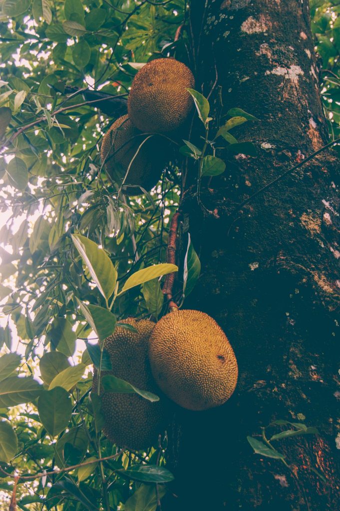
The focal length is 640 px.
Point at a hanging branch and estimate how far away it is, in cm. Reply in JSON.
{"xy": [171, 261], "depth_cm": 185.0}
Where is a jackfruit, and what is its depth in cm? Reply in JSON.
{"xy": [131, 407], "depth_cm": 161.5}
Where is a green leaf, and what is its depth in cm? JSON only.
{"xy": [97, 264], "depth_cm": 143.5}
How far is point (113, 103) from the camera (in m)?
2.440
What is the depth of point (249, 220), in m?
1.709
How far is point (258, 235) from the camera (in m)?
1.686
